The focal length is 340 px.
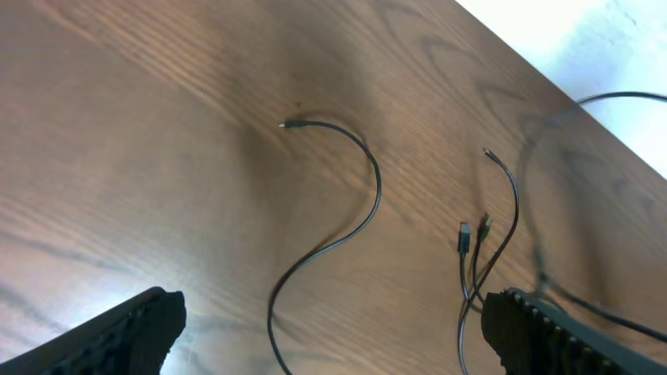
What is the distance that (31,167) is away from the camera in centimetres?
30.3

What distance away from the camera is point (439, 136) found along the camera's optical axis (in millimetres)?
474

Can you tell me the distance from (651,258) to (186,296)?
785 mm

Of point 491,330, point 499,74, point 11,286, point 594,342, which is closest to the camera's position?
point 594,342

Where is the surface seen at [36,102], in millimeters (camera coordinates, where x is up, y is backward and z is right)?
(79, -310, -277)

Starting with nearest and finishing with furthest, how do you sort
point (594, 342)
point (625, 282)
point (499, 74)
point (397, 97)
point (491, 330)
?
point (594, 342) < point (491, 330) < point (397, 97) < point (499, 74) < point (625, 282)

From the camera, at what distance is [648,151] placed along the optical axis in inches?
24.53

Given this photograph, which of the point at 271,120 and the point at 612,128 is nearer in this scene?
the point at 271,120

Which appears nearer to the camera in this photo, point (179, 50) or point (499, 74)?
point (179, 50)

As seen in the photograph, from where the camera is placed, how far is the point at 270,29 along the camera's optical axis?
1.317 ft

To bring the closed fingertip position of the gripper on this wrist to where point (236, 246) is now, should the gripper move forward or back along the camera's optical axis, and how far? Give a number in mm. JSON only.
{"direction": "forward", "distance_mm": 263}

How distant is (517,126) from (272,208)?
40.9cm

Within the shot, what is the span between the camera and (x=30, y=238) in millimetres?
297

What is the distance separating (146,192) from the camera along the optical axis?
334mm

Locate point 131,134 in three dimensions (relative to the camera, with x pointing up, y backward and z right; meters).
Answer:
(0.053, -0.335, -0.203)

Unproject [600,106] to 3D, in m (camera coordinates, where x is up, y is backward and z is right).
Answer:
(0.140, -0.578, 0.457)

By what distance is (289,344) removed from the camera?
36.7 centimetres

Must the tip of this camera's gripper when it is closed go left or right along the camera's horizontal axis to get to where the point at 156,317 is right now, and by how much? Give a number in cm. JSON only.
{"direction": "left", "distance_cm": 4.7}

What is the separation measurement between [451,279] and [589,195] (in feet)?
1.07

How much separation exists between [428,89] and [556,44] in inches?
8.76

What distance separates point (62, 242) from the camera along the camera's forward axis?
0.30 meters

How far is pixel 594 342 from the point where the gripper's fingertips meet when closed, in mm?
60

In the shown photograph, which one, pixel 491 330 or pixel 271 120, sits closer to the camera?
pixel 491 330

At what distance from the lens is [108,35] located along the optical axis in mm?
338

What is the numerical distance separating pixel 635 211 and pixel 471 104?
15.91 inches

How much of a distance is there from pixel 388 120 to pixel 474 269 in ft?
0.78

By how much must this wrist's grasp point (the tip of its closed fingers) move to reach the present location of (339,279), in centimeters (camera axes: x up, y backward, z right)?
(-7.3, -30.0, 0.5)
